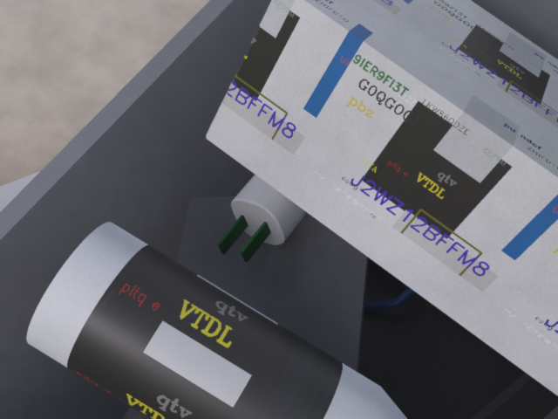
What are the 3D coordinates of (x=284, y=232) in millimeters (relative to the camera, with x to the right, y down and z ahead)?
(2, 10, 283)

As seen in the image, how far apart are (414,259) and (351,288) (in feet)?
0.16

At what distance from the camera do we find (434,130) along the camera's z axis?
20.3cm

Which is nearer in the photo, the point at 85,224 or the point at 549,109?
the point at 549,109

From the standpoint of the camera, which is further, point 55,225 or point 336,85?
point 55,225

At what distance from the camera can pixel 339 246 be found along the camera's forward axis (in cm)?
28.2

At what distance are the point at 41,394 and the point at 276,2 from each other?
22.2 cm

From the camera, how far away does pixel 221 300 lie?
0.701 feet

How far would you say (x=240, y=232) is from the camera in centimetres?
28.9

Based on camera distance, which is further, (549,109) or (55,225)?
(55,225)

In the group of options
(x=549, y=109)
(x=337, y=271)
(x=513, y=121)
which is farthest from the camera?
(x=337, y=271)

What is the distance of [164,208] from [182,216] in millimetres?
18

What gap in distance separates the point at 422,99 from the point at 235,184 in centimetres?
19.7

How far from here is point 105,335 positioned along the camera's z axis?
0.653ft

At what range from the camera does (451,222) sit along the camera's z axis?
215 mm

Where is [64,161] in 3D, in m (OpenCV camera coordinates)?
(-0.089, -0.020, 0.278)

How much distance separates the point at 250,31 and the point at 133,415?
226 millimetres

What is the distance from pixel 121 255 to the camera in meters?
0.21

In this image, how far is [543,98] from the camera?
23.3cm

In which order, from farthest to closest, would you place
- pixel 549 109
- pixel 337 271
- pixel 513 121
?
pixel 337 271 → pixel 549 109 → pixel 513 121

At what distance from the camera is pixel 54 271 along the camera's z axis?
294mm

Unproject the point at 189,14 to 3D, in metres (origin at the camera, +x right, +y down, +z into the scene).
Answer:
(-0.098, -0.214, 0.736)

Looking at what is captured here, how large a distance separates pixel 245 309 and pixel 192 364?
0.089 ft
